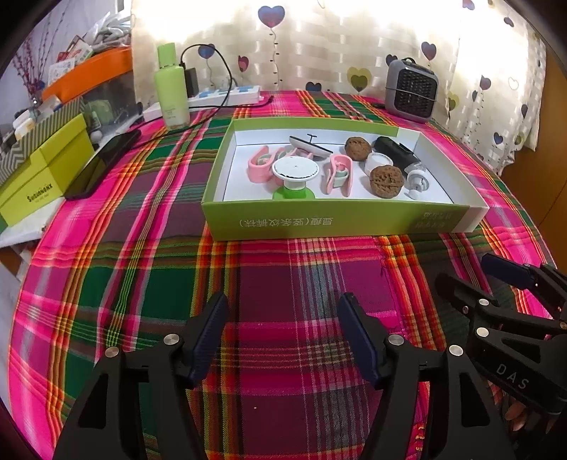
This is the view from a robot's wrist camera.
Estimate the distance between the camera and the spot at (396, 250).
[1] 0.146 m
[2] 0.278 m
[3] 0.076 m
[1]
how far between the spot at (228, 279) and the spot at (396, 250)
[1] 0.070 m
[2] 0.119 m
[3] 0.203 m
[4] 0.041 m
[2]
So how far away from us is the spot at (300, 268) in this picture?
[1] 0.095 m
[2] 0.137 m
[2]
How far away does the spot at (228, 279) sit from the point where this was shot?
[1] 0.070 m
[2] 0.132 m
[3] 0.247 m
[2]
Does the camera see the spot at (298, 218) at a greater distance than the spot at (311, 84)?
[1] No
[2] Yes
[1]
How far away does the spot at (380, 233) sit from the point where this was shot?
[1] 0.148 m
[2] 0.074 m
[1]
